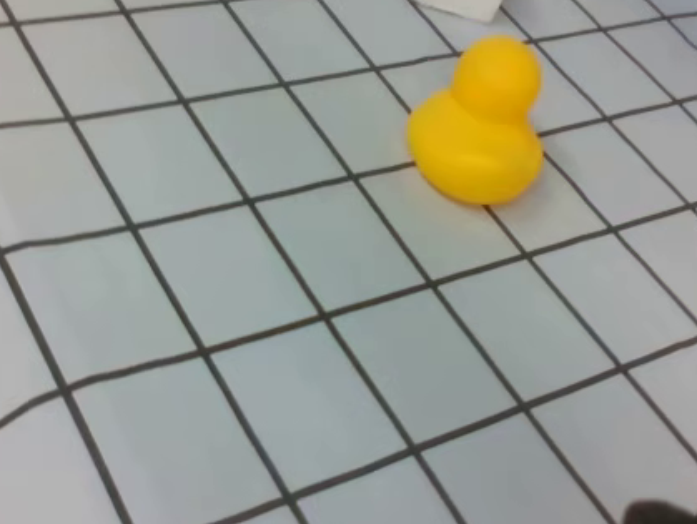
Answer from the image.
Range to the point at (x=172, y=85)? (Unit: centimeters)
34.5
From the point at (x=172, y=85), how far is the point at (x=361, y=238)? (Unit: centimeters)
8.6
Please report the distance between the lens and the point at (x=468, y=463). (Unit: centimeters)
27.4
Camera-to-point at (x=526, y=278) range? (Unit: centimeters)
33.1
